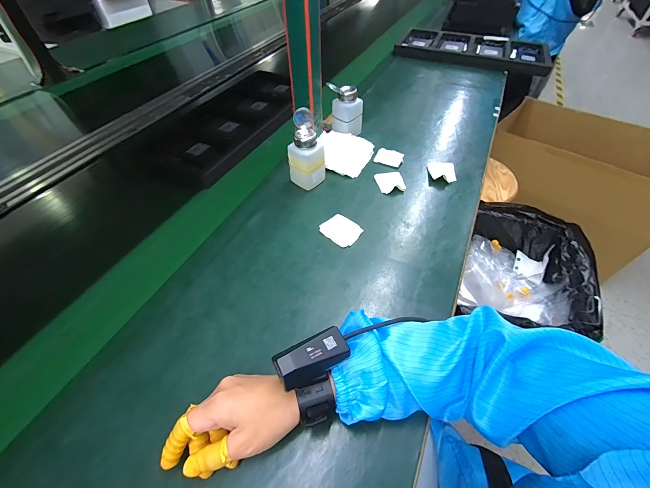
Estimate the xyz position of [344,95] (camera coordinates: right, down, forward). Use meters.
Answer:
(0.039, -0.305, 0.597)

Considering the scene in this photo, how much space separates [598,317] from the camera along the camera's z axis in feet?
1.72

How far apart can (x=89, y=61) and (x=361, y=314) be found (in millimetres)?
2088

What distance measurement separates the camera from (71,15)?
55.14 inches

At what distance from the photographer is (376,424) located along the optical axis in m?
0.31

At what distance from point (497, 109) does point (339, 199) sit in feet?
1.75

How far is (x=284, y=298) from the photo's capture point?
16.06 inches

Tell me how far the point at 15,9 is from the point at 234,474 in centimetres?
117.8

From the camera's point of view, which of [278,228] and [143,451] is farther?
[278,228]

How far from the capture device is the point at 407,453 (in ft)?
0.98

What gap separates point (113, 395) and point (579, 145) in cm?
168.3

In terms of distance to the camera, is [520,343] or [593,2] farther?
[593,2]

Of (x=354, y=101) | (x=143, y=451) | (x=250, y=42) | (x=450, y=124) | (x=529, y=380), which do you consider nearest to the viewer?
(x=529, y=380)

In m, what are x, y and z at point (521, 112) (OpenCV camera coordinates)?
(0.863, -0.578, 1.275)

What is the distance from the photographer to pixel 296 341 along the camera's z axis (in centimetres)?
37.3

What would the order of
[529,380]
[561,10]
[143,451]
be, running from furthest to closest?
[561,10]
[143,451]
[529,380]

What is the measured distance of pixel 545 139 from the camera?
127.8 centimetres

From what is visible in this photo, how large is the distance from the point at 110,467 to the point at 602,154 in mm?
1712

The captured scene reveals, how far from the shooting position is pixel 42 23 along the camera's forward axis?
1330 mm

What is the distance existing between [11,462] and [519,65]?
4.228 feet

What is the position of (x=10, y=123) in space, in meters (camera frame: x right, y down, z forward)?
(-1.874, -0.718, 1.728)

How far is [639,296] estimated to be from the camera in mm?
1125

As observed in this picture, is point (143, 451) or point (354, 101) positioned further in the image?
point (354, 101)
